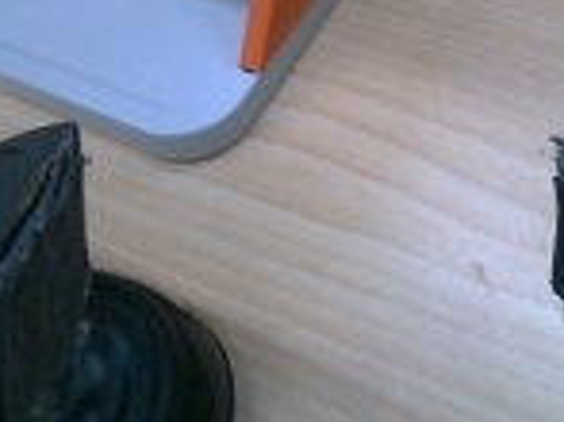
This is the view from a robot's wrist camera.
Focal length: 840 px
the point at (550, 404) observed depth - 0.199 meters.
the point at (128, 209) observed depth - 0.242 meters.
the point at (343, 170) observed depth - 0.238 meters.
the point at (423, 262) observed depth - 0.220 meters.
the point at (312, 55) observed depth - 0.260 meters.
